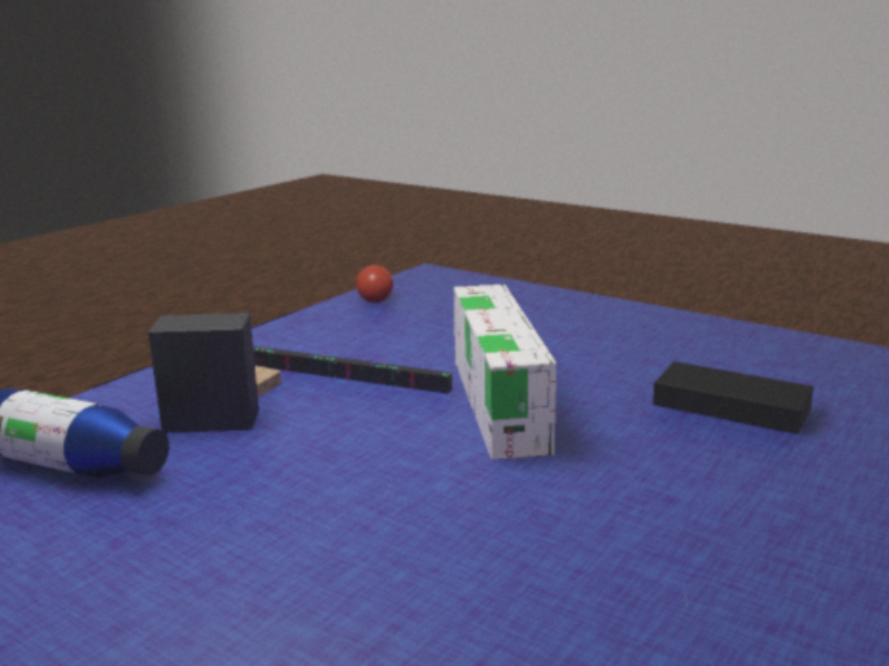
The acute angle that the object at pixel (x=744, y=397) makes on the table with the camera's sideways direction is 31°.
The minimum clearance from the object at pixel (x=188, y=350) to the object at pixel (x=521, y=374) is 16.1 cm.
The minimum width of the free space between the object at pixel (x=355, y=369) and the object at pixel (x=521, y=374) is 1.0 cm.
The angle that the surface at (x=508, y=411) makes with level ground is 90°.
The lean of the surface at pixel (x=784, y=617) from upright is 90°.
